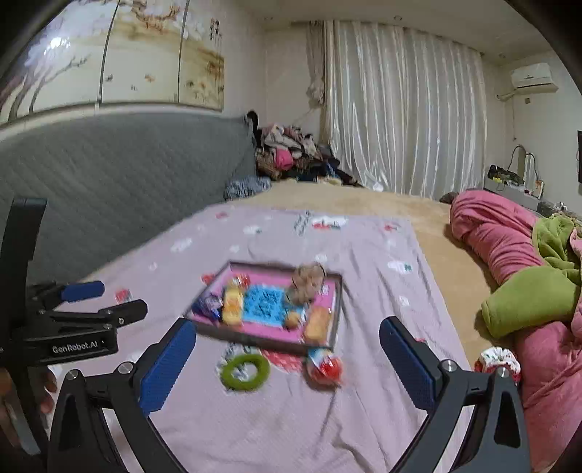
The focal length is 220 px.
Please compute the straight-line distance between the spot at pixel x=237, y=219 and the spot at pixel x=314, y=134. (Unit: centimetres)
209.6

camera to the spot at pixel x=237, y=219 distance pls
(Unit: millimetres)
939

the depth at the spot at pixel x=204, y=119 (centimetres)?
123.5

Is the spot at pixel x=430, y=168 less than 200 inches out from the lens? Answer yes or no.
yes

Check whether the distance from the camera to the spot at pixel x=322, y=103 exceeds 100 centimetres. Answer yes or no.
yes

